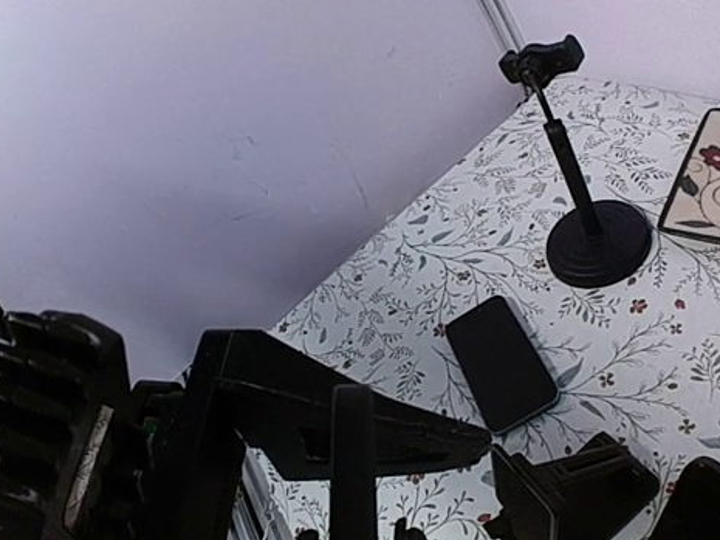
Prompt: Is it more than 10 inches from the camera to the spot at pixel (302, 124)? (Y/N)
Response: Y

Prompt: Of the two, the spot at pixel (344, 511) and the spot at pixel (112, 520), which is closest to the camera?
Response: The spot at pixel (344, 511)

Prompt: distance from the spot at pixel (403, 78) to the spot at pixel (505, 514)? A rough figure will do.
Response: Approx. 25 inches

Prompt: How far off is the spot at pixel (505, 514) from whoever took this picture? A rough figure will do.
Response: Approx. 13 inches

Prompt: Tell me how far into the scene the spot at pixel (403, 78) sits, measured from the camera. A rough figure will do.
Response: Approx. 30 inches

